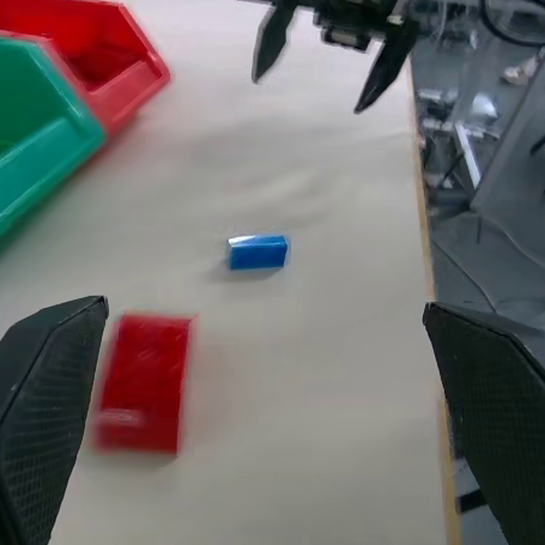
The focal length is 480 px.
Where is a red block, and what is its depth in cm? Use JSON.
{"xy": [139, 412], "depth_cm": 17.0}
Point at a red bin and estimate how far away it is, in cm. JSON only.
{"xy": [107, 59], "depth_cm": 37.8}
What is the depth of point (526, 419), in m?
0.068
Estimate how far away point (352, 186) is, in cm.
31.8
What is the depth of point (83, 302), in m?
0.092
